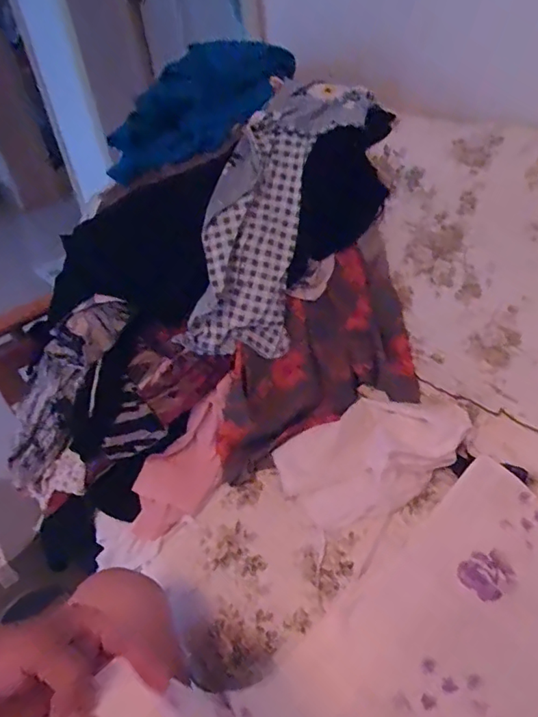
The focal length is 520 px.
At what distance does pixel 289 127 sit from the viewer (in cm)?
85.5

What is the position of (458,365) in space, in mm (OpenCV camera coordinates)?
(309, 12, 849)

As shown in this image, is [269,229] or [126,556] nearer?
[126,556]

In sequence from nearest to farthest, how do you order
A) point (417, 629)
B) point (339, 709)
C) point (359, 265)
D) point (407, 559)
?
point (339, 709) → point (417, 629) → point (407, 559) → point (359, 265)

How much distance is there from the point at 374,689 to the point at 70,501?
0.515m

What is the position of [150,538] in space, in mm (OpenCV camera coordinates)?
(-170, 258, 746)

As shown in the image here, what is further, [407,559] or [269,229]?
[269,229]

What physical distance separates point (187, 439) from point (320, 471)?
215 millimetres

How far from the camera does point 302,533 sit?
0.755 meters

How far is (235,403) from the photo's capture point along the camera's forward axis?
84.4 cm

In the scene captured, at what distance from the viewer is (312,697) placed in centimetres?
59.8

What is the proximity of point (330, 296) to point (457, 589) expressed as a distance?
0.485 m

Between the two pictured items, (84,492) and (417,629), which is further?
(84,492)

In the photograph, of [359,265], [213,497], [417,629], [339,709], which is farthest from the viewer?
[359,265]

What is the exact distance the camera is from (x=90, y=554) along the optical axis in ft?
2.760

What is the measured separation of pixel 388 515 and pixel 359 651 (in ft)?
0.635

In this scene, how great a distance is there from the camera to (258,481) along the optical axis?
2.687 ft

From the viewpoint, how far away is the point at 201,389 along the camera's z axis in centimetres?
82.7

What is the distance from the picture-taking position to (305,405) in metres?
0.941

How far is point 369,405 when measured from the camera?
83.7 cm

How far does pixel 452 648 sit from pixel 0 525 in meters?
0.858

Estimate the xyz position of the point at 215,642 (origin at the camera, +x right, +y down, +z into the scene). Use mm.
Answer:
(-67, 360, 660)

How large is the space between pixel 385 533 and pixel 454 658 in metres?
0.177
